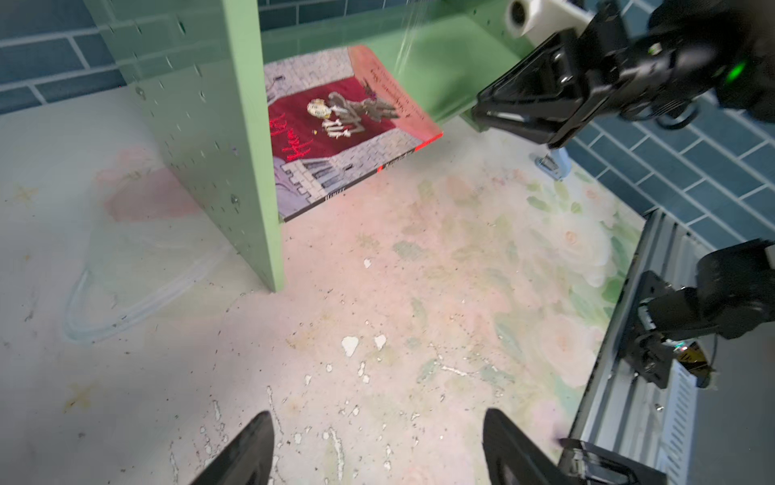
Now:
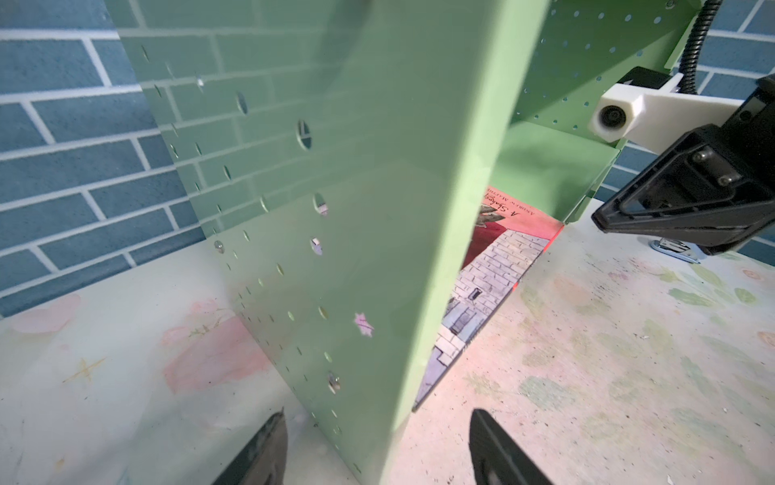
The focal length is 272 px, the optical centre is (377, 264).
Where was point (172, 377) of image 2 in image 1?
[113, 209]
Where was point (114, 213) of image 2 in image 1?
[7, 35]
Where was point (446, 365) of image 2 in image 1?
[310, 203]
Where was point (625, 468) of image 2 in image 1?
[440, 294]
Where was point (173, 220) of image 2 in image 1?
[81, 55]
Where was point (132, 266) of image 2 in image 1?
[42, 102]
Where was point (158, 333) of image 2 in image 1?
[90, 172]
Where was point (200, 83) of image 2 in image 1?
out of view
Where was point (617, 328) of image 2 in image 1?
[477, 218]
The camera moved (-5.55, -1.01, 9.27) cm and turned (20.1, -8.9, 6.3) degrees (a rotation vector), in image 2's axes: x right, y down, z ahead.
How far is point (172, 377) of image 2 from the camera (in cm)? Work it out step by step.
Match in image 1: (113, 209)
Lens distortion: small, but non-square pixels can throw off triangulation
Depth by eye ~ 25.1 cm
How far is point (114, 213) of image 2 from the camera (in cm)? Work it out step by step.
Match in image 1: (7, 35)
Lens distortion: small, but non-square pixels can throw off triangulation
Depth by eye ~ 32.3 cm
